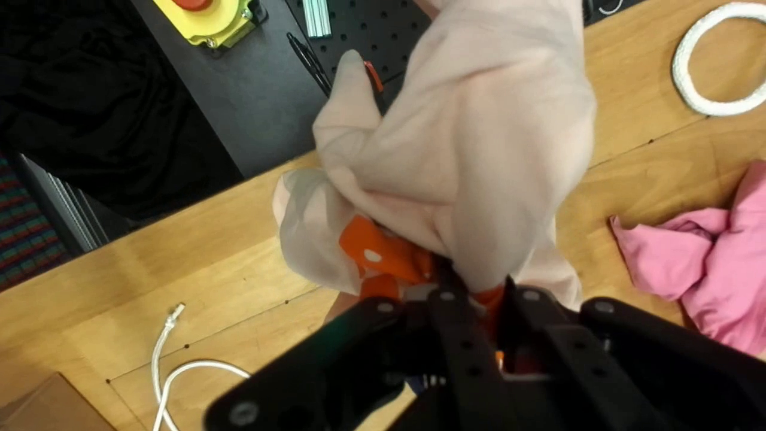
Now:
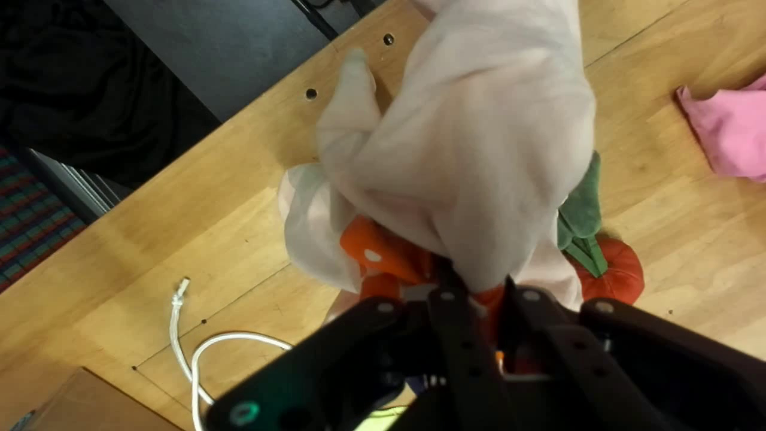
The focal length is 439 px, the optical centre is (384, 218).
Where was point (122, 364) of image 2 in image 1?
[98, 376]
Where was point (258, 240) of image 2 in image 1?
[254, 281]
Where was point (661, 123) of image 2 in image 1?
[597, 240]
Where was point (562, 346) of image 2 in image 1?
on the gripper
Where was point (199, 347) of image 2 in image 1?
[175, 370]
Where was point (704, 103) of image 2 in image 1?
[628, 232]
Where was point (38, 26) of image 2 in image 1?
[64, 47]
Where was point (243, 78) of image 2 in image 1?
[269, 143]
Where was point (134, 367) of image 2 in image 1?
[108, 380]
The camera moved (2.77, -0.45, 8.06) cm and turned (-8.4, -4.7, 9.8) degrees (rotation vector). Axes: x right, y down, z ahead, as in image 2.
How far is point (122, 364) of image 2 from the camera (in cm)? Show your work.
Same point in image 1: (98, 376)
Lens distortion: small
Corrected for the turn = (98, 376) rotated by (8.4, 4.7, -9.8) degrees = (181, 340)
Disparity in x = 181 - 122 = 59 px
Pixels from centre = 181 - 384 = -203 px
Depth = (focal length * move right - pixels from centre * move ahead) / disparity = (439 * 2.77 - (-203) * 8.06) / 59 = (1216.03 - (-1636.18)) / 59 = 2852.21 / 59 = 48.3 cm
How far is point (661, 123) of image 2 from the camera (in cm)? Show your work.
Same point in image 1: (597, 240)
Lens distortion: small
Corrected for the turn = (597, 240) rotated by (8.4, 4.7, -9.8) degrees = (641, 133)
Disparity in x = 641 - 661 = -20 px
Pixels from centre = 641 - 384 = 257 px
Depth = (focal length * move right - pixels from centre * move ahead) / disparity = (439 * 2.77 - 257 * 8.06) / (-20) = (1216.03 - 2071.42) / (-20) = -855.39 / (-20) = 42.8 cm
